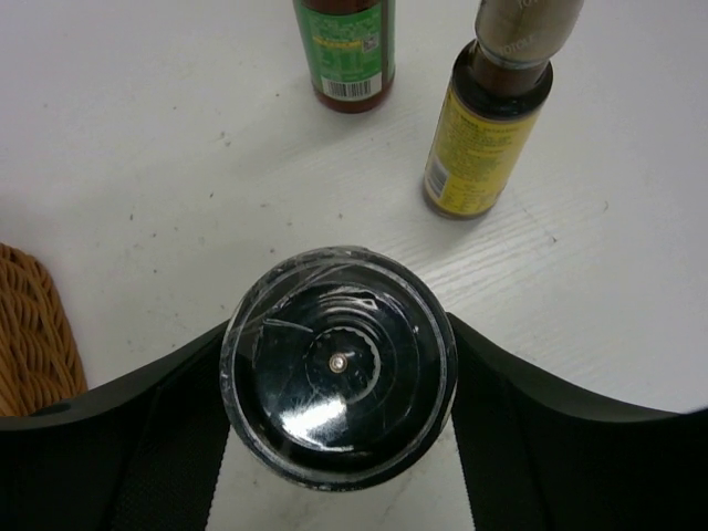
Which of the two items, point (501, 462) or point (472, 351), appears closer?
point (501, 462)

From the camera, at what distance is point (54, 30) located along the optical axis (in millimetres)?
313

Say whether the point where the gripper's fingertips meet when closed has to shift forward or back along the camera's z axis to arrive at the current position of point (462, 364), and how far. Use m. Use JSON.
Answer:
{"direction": "back", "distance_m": 0.030}

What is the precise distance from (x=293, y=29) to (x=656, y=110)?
9.48 inches

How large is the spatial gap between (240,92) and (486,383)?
0.261m

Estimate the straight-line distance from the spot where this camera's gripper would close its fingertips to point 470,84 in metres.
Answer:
0.098

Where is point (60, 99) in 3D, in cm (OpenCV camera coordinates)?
(-20.5, -11.8, 29.8)

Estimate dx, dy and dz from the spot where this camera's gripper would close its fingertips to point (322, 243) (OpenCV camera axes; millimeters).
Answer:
(-15, -34, 110)

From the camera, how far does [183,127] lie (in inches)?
11.23

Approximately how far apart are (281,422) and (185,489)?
0.026 meters

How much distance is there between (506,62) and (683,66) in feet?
0.714

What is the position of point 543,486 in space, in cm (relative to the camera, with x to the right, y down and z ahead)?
(3.0, 3.5, 6.9)

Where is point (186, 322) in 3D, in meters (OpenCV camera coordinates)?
(-0.099, 0.031, 0.254)

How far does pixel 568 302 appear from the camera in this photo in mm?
241

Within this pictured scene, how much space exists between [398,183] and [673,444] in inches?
9.14

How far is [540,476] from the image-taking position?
0.070m

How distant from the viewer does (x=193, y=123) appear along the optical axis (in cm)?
28.6

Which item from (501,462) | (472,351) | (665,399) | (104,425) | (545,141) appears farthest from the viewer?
(545,141)

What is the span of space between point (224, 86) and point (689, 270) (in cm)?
30.6

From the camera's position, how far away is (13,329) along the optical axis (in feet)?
0.689

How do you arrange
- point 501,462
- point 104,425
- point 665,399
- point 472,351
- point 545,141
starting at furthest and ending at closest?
point 545,141
point 665,399
point 472,351
point 501,462
point 104,425

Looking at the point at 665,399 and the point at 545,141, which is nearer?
the point at 665,399

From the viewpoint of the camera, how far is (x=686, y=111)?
265 millimetres

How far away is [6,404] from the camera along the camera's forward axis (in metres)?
0.187

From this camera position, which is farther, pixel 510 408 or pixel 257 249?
pixel 257 249

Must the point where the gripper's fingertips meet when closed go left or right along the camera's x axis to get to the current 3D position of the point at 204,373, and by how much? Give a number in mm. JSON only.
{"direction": "left", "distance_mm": 34}

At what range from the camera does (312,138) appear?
10.89 inches
